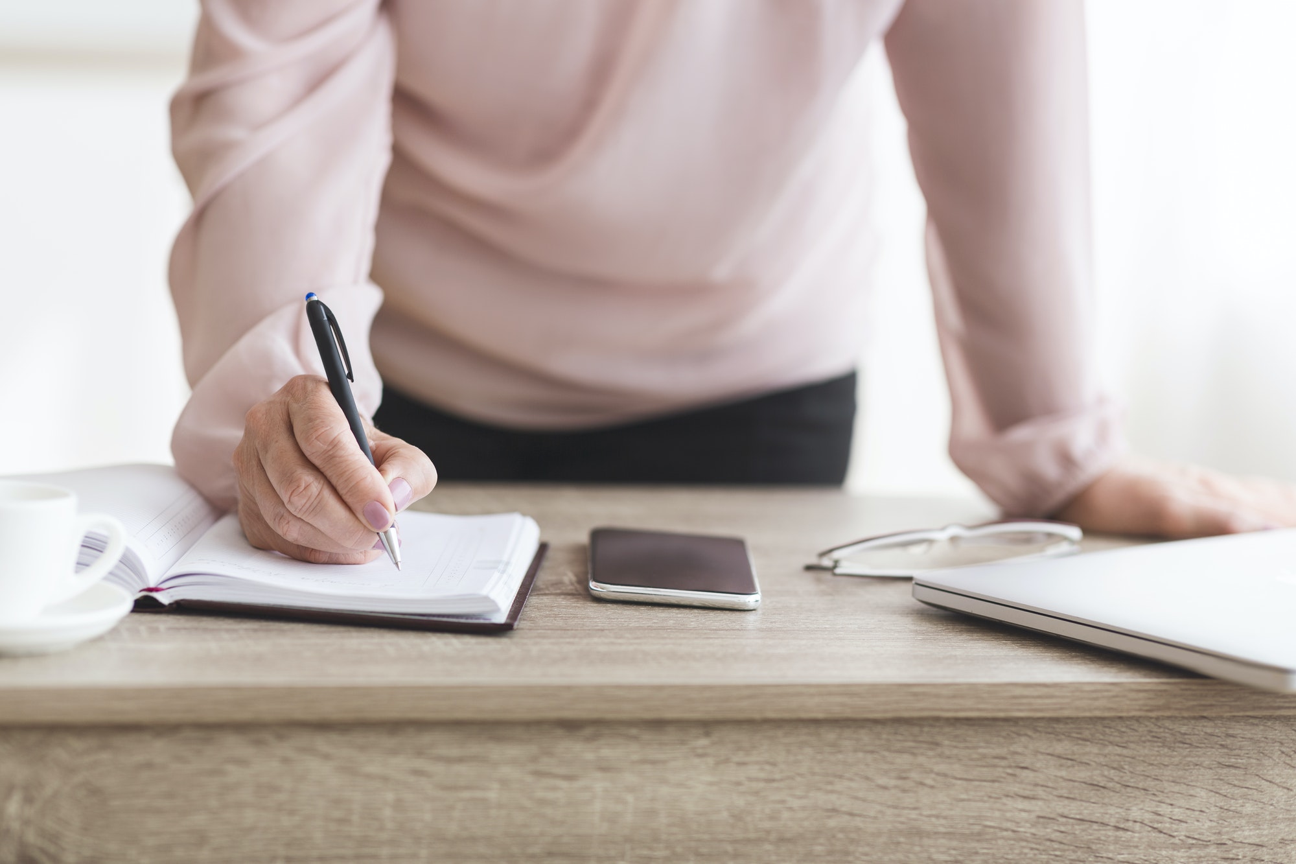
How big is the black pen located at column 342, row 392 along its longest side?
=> Somewhere around 127 millimetres.
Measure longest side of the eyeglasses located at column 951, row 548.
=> Best guess, 156 millimetres.
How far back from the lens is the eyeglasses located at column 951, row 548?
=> Estimated at 734 millimetres.
